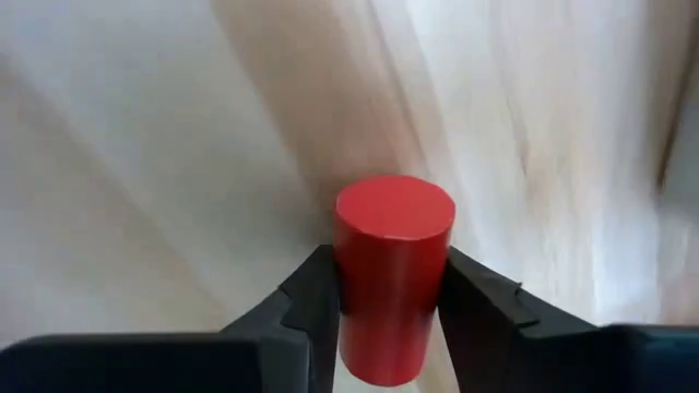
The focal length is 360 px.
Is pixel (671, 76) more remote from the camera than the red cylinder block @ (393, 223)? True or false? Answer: True
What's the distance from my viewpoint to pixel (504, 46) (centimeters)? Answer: About 9.8 centimeters
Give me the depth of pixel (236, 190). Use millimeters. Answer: About 101 millimeters
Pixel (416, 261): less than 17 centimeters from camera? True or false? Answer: True
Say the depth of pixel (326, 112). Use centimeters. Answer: About 9.6 centimeters
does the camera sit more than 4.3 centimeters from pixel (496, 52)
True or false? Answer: True
